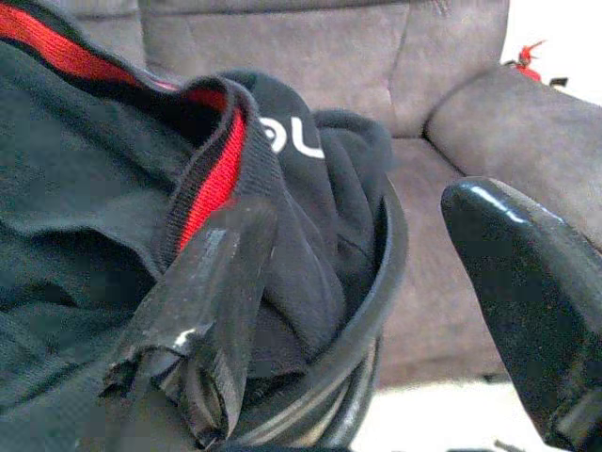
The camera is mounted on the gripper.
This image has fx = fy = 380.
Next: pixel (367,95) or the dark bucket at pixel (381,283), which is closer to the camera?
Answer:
dark bucket at pixel (381,283)
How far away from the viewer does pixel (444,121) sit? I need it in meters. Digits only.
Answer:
0.903
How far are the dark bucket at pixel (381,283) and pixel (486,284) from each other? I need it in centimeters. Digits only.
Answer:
8.9
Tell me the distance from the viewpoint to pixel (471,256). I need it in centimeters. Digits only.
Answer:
9.1
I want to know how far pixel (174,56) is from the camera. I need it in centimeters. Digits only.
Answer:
86.7
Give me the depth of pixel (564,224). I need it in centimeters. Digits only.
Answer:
7.1
